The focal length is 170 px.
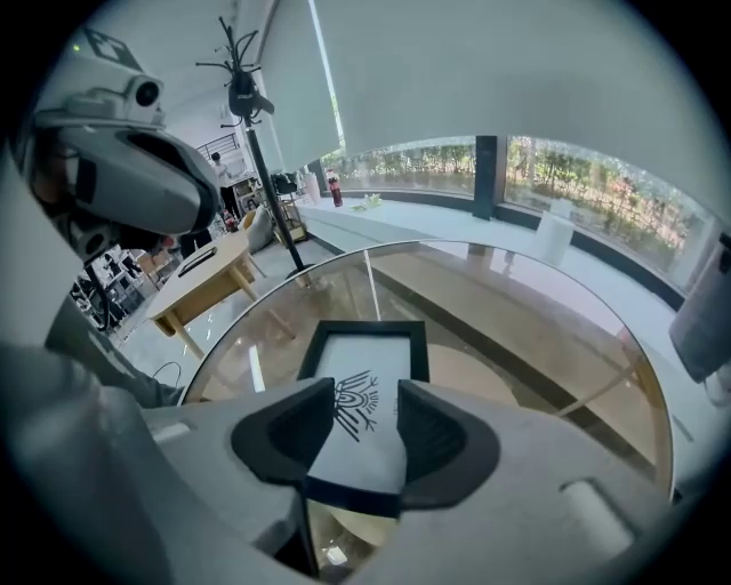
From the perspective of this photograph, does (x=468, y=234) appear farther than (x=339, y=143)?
No

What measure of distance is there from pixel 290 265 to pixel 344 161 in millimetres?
1047

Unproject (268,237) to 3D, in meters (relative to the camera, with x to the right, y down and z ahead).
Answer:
(-1.356, -0.748, 2.089)

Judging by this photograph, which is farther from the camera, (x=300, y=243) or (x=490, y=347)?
(x=300, y=243)

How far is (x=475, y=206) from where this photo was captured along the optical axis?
0.57 m

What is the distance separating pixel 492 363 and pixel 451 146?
2.894ft

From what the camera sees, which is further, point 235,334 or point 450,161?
point 450,161

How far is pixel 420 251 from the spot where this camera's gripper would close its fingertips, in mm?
292

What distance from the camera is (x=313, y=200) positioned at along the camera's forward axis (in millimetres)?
1480

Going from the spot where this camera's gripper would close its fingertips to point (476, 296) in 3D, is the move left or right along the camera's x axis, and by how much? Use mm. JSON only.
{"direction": "right", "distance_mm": 232}

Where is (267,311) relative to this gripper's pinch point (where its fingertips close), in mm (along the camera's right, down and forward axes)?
(-168, -20, 166)

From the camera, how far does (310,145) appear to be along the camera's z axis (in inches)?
47.89

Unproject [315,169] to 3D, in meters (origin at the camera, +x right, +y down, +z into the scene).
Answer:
(-0.566, -1.307, 1.567)

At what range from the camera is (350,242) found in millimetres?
1099

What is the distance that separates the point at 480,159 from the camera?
0.45 m

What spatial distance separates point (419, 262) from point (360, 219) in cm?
60.3

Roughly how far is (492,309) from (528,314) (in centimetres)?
7.3

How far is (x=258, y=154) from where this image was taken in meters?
0.75

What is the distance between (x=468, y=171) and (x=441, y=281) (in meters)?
0.66

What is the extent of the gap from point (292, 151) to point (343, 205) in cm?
125.0

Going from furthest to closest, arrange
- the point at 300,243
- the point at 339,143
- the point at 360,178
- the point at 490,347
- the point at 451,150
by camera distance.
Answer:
the point at 300,243 → the point at 360,178 → the point at 339,143 → the point at 451,150 → the point at 490,347

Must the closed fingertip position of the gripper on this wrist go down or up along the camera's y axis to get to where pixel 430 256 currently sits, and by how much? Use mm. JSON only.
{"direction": "up", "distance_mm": 127}

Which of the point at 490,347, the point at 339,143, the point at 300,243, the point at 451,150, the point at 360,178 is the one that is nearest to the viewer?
the point at 490,347

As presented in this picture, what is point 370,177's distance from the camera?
1143 mm

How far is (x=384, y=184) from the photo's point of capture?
108.3cm

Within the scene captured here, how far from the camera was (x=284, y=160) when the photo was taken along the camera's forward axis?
1.88m

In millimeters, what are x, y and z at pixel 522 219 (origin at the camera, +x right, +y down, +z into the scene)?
(563, -265, 480)
